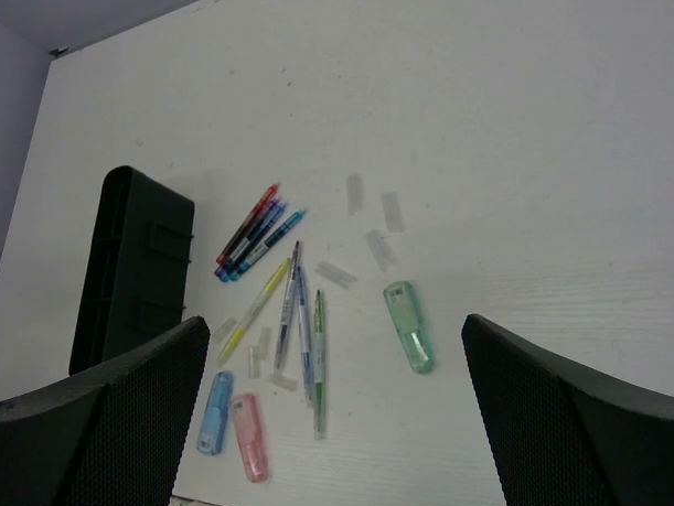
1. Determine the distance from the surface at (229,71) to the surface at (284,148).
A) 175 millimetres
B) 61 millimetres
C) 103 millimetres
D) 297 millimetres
A
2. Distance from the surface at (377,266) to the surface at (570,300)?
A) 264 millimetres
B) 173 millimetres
B
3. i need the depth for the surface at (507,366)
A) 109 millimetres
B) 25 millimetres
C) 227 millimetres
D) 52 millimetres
A
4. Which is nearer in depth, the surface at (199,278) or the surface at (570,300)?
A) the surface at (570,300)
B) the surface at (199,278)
A
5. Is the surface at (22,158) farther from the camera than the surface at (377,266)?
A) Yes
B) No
A
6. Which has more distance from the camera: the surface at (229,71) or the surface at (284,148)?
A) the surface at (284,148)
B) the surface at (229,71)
B
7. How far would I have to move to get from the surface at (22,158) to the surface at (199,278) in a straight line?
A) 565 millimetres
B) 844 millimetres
A
